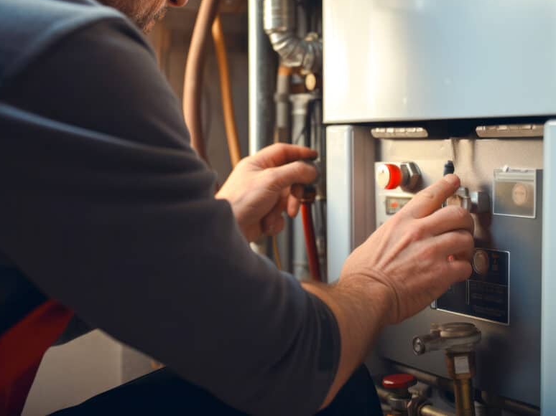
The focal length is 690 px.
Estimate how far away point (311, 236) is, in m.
1.23
